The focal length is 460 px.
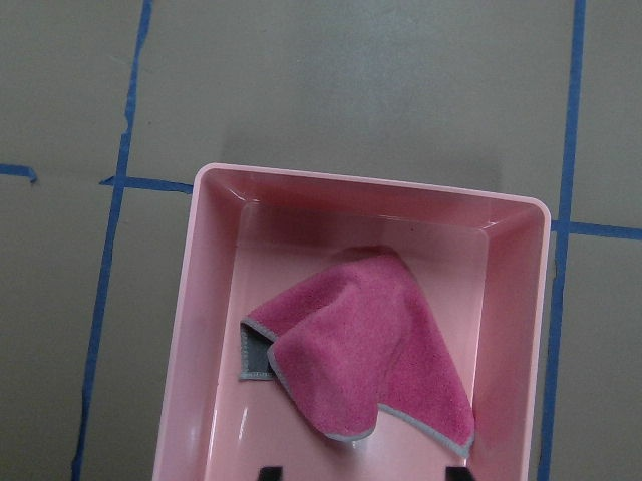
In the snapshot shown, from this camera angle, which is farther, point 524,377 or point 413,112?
point 413,112

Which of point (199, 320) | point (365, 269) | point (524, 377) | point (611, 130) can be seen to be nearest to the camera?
point (524, 377)

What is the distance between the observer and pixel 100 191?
435mm

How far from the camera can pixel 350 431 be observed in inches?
14.10

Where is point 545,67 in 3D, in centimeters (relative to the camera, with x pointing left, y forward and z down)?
(-20.4, 42.4, -15.7)

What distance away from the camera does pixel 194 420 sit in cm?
36.6

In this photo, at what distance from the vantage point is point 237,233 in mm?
419

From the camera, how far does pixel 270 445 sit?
405mm

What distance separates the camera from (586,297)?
1.330ft

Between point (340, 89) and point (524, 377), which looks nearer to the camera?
point (524, 377)

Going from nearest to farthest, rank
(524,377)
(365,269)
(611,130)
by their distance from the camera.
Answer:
(524,377) → (365,269) → (611,130)

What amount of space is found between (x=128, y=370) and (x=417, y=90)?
36.7 centimetres

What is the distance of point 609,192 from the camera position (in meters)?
0.412

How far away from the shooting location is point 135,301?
424mm

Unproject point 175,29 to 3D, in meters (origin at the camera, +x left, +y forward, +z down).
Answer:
(0.141, 0.445, -0.202)

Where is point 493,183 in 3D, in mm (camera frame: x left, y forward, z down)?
(-154, 418, -50)

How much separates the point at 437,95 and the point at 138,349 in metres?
0.358

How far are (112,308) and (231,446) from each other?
0.539 ft

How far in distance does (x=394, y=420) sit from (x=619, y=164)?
30.3 cm

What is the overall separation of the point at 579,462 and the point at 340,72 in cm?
40.3

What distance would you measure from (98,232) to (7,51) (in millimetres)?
206

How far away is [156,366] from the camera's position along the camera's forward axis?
16.47 inches
